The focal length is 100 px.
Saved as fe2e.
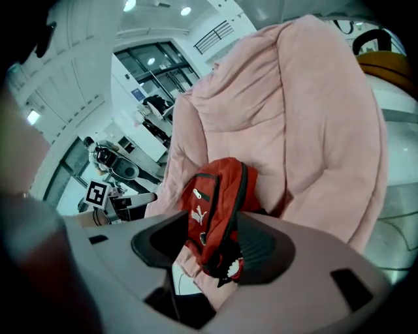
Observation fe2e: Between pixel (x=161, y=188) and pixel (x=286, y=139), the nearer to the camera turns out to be pixel (x=286, y=139).
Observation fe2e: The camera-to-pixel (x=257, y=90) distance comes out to 19.4 centimetres.
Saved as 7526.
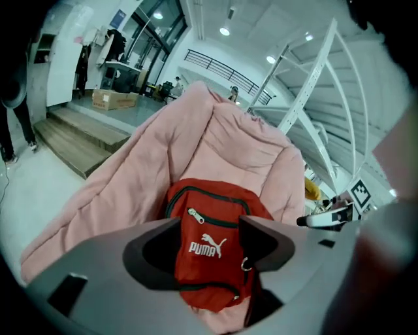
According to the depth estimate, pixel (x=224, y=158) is 39.7 centimetres from the camera.
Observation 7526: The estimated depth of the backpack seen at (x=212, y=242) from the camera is 19.2 centimetres.
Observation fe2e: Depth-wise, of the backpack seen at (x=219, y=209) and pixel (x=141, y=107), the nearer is the backpack seen at (x=219, y=209).
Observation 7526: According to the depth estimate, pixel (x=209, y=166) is 37.5 centimetres from the camera.
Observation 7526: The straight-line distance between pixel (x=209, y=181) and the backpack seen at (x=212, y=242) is 16.8 centimetres.
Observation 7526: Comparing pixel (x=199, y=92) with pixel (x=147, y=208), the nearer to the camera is pixel (x=147, y=208).
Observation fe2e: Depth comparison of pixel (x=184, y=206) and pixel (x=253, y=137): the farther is pixel (x=184, y=206).
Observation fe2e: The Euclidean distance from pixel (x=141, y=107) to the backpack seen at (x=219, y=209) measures 335.0 centimetres.
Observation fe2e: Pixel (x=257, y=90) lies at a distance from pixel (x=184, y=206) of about 42.8 centimetres.
